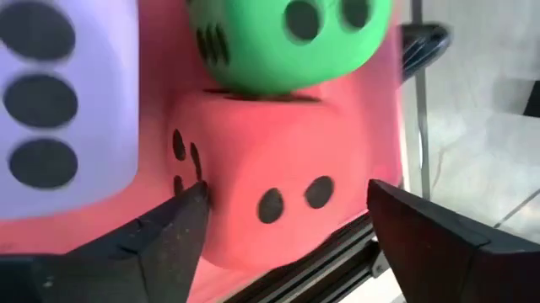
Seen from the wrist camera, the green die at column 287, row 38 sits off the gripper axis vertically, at 2.3 in up.
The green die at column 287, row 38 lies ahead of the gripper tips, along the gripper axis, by 0.7 in.
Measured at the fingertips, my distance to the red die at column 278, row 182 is 0.3 in.
